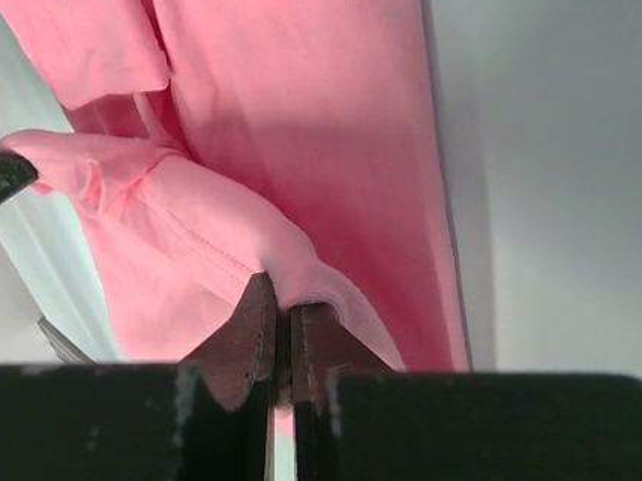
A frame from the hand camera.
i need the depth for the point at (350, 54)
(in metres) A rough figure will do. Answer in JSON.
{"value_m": 0.15}
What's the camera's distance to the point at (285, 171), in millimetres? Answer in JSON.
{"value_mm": 193}
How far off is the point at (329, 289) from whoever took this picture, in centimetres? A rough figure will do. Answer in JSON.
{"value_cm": 14}
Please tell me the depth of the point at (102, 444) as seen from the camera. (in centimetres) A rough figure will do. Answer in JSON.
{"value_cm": 3}
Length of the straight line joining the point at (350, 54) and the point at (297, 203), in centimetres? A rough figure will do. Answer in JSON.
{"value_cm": 6}
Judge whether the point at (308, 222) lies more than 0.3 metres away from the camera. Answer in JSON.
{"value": false}
